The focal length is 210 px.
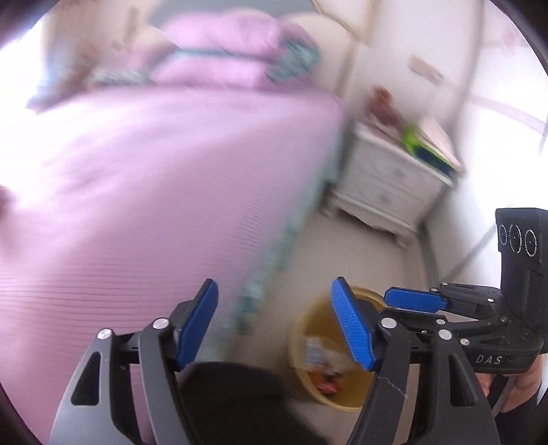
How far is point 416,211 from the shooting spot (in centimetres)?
84.6

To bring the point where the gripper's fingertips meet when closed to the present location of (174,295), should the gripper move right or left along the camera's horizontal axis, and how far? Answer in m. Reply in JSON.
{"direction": "left", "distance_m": 0.072}

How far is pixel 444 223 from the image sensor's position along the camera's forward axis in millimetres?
720

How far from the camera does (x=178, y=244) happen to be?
15.6 cm

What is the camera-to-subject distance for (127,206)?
5.98 inches

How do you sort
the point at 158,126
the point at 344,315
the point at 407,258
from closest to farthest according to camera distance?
the point at 344,315 < the point at 158,126 < the point at 407,258

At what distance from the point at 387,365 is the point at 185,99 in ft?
2.04

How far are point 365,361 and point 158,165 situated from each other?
0.25m

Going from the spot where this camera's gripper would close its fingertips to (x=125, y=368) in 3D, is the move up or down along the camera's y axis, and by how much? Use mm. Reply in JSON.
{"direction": "down", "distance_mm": 22}

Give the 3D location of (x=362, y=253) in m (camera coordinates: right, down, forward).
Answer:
(0.404, 0.116, 0.914)

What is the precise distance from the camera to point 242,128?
325 millimetres

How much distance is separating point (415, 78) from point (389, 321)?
1173mm

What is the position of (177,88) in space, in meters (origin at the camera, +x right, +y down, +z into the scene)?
(-0.373, -0.535, 0.603)

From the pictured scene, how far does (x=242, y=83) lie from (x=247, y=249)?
2.055 feet

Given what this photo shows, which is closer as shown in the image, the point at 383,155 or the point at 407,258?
the point at 383,155

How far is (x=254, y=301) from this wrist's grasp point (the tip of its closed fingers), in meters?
0.23

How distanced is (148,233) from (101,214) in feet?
0.17

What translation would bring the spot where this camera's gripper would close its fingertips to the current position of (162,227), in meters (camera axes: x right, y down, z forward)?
(-0.094, -0.036, 0.027)

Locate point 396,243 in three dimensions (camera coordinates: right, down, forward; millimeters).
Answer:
(653, 78, 1010)

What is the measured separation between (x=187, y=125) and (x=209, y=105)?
0.510 feet

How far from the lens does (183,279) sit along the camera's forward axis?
144 mm

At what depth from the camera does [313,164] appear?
483mm

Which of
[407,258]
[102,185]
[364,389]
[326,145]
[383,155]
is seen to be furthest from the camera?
[407,258]

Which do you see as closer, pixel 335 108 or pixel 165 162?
pixel 165 162

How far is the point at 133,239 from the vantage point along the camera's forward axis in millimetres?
136

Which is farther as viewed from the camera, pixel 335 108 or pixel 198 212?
pixel 335 108

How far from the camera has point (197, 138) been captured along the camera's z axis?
269mm
